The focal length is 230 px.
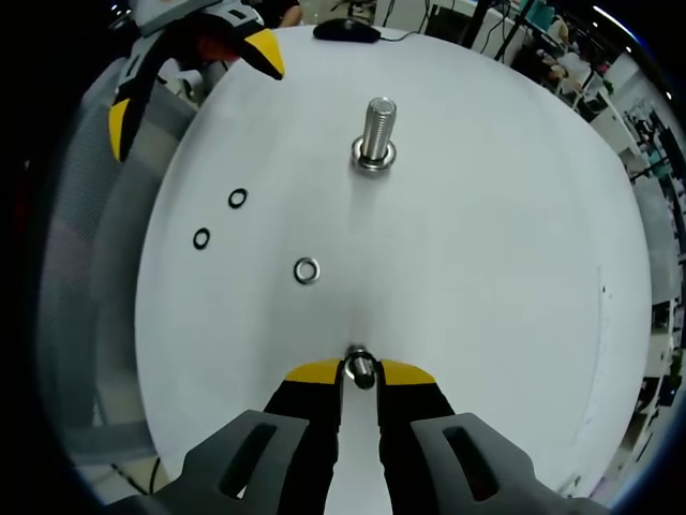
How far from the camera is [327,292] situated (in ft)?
0.52

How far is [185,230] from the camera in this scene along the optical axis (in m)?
0.17

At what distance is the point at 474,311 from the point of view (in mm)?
160

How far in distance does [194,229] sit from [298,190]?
0.329ft

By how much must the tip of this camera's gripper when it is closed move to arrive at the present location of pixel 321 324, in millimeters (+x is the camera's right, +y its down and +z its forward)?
(-24, -19, 29)

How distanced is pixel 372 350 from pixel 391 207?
0.11 metres

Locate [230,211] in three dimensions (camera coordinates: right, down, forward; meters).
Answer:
(-0.100, -0.043, 0.169)

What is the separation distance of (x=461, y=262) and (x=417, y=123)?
146mm

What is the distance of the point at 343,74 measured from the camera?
0.690 feet

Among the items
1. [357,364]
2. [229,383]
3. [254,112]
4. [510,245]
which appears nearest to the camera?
[357,364]

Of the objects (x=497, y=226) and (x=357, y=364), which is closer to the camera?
(x=357, y=364)

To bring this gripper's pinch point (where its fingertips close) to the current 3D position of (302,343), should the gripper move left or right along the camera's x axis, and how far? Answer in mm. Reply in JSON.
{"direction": "left", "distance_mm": 37}

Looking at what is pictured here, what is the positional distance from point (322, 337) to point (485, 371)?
13.7 centimetres

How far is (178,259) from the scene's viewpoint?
0.525ft

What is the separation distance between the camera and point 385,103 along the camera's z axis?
0.383ft

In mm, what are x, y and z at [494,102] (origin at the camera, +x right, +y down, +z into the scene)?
(209, -232, 217)

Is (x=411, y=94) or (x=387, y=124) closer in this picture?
(x=387, y=124)

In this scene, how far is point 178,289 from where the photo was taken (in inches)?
6.11

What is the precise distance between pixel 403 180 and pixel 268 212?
114 mm

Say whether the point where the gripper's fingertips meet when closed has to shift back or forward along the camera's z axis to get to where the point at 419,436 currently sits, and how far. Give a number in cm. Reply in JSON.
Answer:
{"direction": "back", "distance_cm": 7.6}

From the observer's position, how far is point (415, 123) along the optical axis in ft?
0.64

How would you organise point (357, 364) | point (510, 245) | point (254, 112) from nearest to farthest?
point (357, 364) < point (510, 245) < point (254, 112)

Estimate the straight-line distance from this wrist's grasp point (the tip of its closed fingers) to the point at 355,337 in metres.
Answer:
0.03

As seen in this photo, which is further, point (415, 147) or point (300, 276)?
point (415, 147)

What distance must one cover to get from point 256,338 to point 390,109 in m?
0.18

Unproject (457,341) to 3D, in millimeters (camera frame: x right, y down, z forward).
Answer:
(83, 61, 155)

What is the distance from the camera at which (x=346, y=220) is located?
6.71 inches
